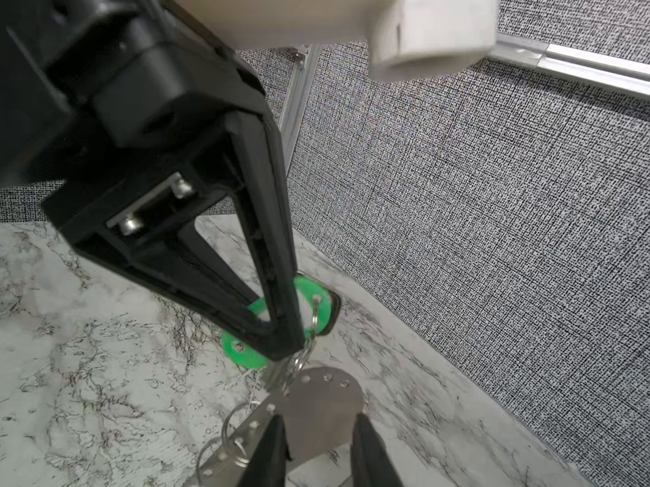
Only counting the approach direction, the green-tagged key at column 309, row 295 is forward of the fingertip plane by 37 mm.
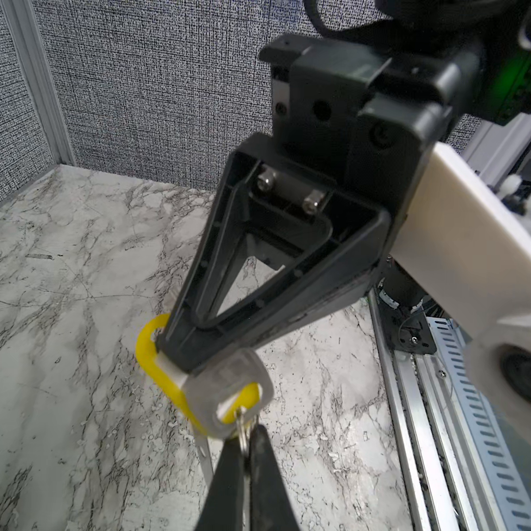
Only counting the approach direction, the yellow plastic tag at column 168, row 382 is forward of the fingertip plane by 12 mm.
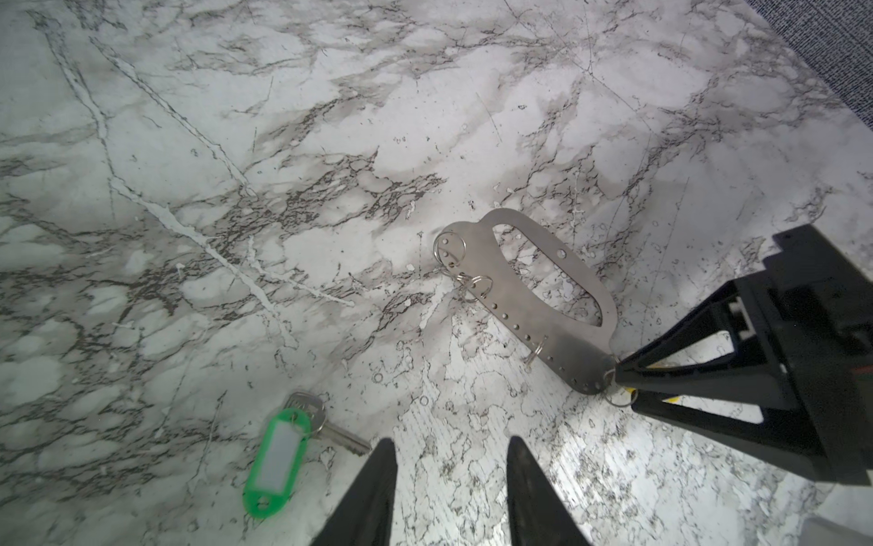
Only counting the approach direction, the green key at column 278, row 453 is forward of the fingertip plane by 46 mm.
